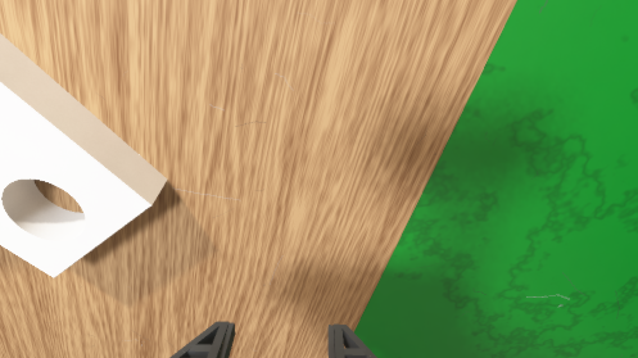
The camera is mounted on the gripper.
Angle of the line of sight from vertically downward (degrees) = 32
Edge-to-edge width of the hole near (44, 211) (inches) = 1.3
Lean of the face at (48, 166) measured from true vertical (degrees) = 90
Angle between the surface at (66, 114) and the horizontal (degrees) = 90
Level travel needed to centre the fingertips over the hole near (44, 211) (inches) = 4.2
